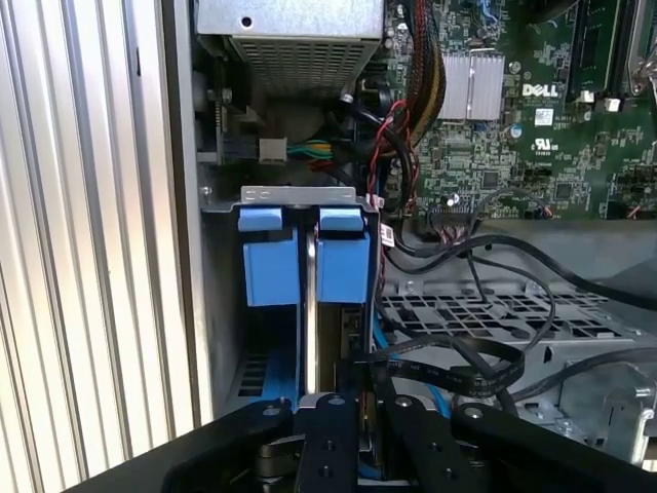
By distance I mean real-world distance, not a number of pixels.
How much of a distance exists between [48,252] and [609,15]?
1.376ft

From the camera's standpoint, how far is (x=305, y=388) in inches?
7.39

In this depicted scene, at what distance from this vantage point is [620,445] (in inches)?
7.88

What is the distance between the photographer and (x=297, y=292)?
166 millimetres

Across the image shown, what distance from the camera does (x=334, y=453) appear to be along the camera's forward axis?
8.1 cm

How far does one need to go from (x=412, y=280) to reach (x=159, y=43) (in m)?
0.254

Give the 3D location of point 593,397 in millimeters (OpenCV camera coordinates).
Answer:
(147, 81, 222)

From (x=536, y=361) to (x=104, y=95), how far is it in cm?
33.8

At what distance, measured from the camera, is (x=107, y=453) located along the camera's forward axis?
0.341 m

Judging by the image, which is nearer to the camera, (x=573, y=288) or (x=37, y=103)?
(x=37, y=103)

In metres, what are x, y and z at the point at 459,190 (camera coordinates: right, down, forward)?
(0.097, -0.045, 0.299)

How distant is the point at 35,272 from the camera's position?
11.97 inches

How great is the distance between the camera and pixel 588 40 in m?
0.270

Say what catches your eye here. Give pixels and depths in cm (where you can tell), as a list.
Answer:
- black wire (475, 385)
- disk (310, 308): 17.3 cm

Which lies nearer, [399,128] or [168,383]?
[399,128]

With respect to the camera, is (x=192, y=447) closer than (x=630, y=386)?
Yes

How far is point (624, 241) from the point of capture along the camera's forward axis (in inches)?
12.99

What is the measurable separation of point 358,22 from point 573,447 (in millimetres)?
135
